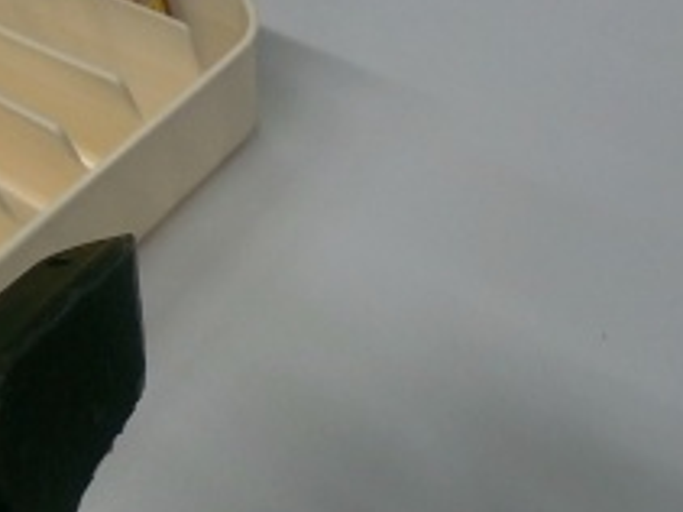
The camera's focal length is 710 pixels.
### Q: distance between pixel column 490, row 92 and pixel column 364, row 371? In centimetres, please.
14.0

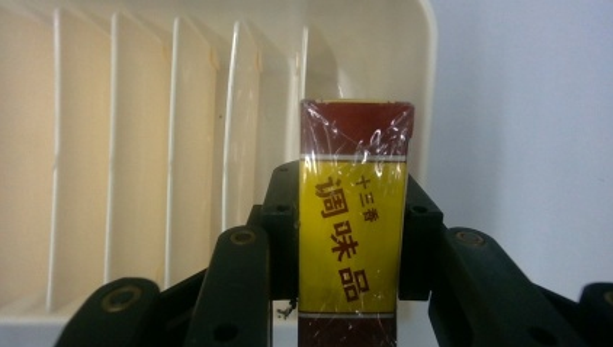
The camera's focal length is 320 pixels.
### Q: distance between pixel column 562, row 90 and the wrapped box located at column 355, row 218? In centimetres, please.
21.4

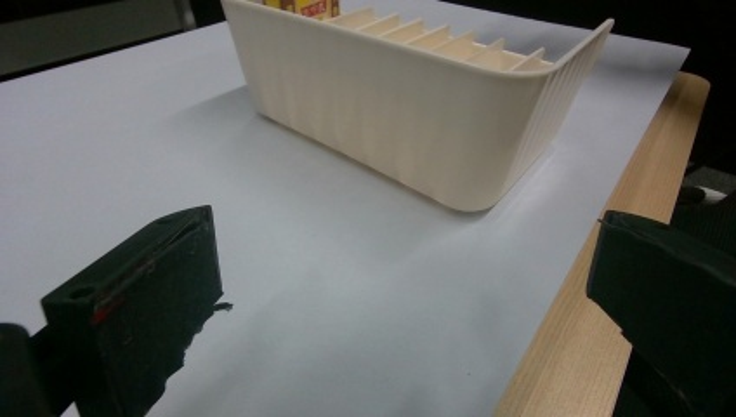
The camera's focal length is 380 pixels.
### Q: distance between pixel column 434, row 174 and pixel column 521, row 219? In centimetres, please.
6.0

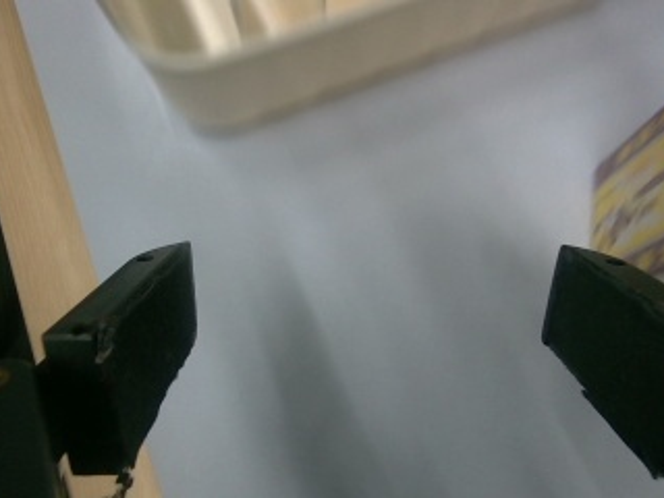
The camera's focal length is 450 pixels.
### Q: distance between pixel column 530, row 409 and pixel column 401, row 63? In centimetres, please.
14.0

